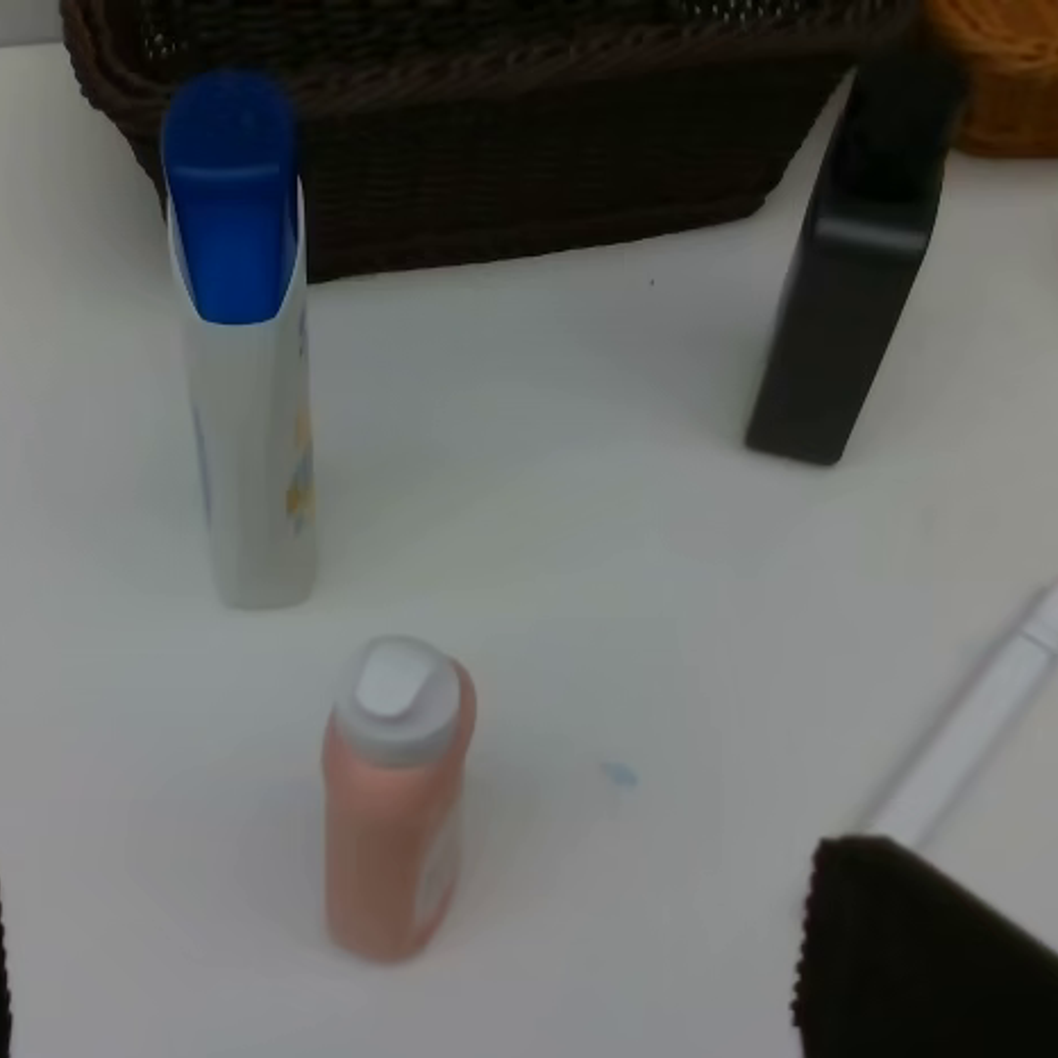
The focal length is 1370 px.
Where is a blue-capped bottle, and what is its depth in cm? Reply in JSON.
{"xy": [244, 341], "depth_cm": 34.6}
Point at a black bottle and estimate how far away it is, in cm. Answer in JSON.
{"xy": [850, 275], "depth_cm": 41.6}
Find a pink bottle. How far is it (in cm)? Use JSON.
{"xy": [398, 800], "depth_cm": 31.0}
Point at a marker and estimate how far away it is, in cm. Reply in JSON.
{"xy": [981, 720], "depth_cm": 42.6}
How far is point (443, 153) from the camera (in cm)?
48.5
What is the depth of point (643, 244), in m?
0.550
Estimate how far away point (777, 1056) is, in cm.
36.8
